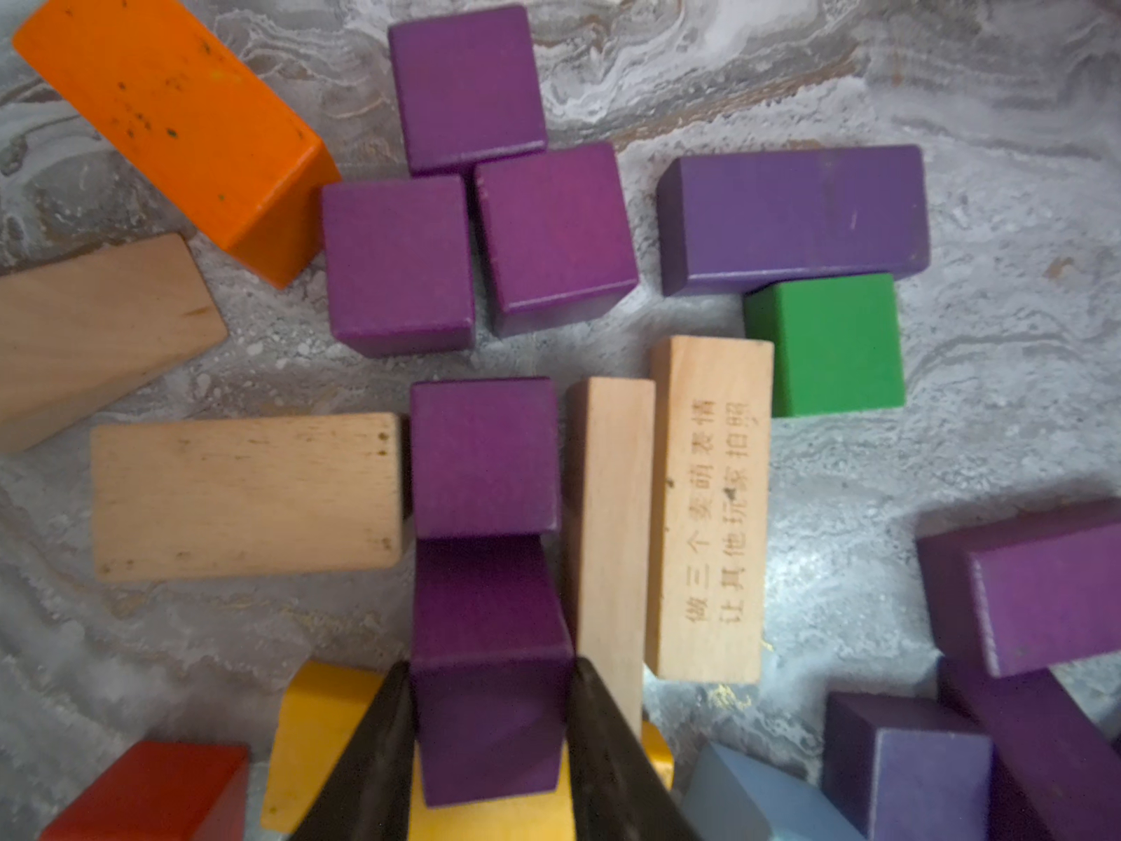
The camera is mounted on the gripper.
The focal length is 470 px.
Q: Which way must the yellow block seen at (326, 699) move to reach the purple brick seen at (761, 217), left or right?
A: right
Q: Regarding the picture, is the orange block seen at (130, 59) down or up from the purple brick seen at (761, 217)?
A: up
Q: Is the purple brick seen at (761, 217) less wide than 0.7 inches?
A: nope
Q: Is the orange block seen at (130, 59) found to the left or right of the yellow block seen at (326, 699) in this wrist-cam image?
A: left
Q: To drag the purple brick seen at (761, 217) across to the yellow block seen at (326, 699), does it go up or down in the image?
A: down
